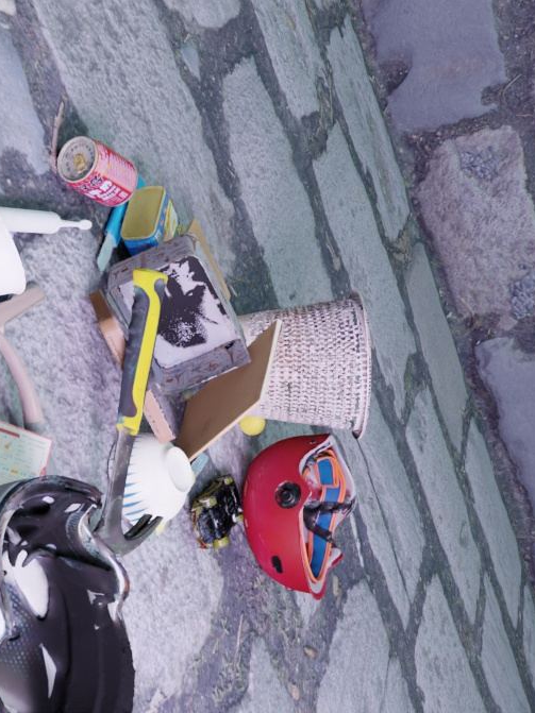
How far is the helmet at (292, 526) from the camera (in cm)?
144.7
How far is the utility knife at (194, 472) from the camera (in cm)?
129.2
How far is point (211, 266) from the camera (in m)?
1.41
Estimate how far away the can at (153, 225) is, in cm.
132.1
